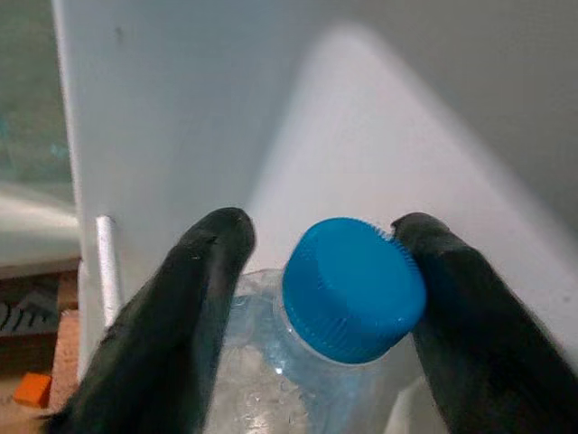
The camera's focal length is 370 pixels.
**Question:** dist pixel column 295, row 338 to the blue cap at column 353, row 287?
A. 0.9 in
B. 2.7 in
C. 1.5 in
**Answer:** A

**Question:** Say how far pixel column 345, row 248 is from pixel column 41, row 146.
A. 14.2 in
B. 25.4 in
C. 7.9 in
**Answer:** A

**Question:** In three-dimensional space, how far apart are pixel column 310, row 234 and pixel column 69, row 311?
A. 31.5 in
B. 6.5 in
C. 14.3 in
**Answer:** C

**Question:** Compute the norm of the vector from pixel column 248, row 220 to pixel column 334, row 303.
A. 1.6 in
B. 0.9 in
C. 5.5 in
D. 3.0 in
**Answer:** A

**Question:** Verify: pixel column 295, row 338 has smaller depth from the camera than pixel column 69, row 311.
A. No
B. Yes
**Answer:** B

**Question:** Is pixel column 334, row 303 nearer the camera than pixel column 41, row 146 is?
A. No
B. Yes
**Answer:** B

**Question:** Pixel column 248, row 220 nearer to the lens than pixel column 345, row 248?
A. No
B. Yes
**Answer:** A

